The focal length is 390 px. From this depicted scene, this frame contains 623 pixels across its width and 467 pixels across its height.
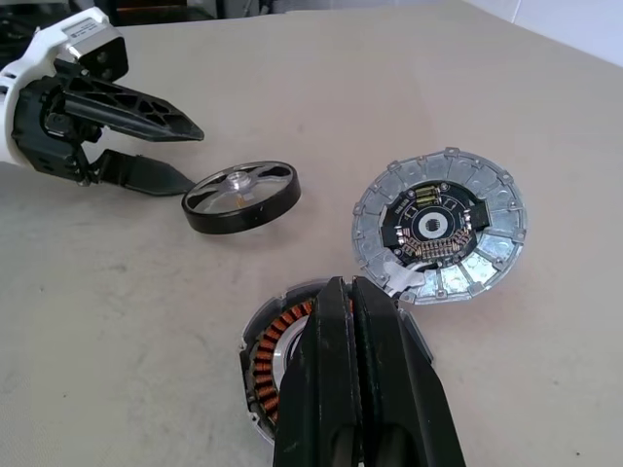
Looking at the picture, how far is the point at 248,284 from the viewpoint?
23.6 cm

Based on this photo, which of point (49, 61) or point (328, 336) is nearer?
point (328, 336)

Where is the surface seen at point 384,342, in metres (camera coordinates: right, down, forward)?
(0.015, 0.021, 0.073)

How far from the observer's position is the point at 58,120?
22.7cm

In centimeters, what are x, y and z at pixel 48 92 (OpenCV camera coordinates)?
(-15.1, -8.1, 22.2)

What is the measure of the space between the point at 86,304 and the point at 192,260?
0.214ft

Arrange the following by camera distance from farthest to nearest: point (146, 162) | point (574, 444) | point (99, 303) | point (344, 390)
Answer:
point (146, 162), point (99, 303), point (574, 444), point (344, 390)

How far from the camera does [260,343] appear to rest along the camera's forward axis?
18.6 centimetres

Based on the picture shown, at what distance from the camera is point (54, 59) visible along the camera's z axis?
0.766 ft

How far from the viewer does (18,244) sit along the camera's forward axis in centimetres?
25.0

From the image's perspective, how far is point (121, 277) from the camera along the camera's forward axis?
0.775 feet

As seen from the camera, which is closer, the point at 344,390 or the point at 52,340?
the point at 344,390

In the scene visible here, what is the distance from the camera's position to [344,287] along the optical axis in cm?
9.3

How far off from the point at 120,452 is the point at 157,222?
151 millimetres

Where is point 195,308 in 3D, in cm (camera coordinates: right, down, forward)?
(-6.5, 4.5, 22.2)

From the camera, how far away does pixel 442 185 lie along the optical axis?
0.681 feet

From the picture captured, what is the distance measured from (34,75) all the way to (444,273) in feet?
0.851

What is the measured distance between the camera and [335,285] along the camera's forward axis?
91 mm

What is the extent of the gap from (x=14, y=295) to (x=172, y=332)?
100 millimetres

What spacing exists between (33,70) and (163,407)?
0.206m

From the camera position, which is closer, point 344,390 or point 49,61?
point 344,390

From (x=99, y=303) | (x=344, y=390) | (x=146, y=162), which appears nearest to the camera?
(x=344, y=390)
